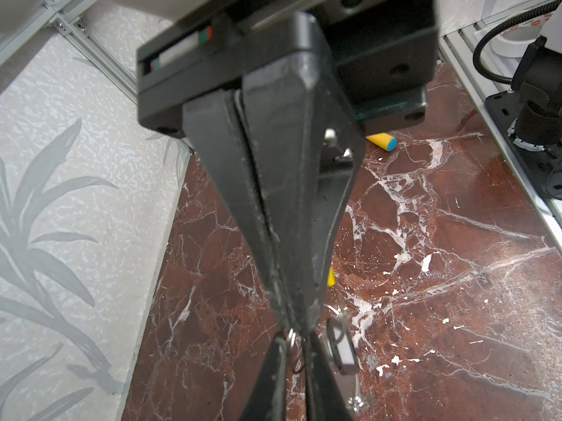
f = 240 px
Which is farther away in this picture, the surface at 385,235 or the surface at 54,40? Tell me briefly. Probably the surface at 54,40.
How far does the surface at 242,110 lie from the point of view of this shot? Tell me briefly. Depth: 7.0 cm.
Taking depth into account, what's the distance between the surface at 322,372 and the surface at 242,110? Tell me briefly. I get 7.6 cm.
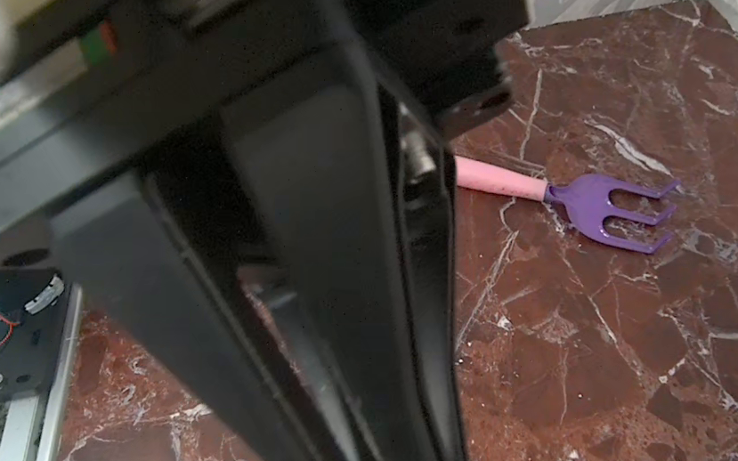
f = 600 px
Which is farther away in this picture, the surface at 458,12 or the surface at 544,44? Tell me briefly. Probably the surface at 544,44.
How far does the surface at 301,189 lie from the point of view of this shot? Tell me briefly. Depth: 8.2 cm.
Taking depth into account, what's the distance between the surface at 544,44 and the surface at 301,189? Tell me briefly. I get 68.2 cm.
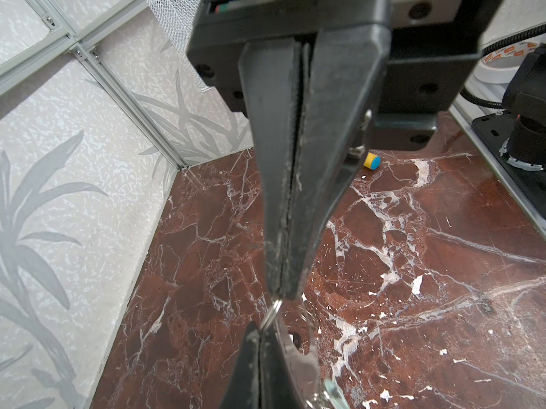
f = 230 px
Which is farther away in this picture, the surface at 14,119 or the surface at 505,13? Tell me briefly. Probably the surface at 505,13.
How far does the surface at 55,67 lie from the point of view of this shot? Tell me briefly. Depth: 47.9 cm.
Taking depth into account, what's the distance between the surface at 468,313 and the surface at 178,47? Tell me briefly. I get 62.6 cm.
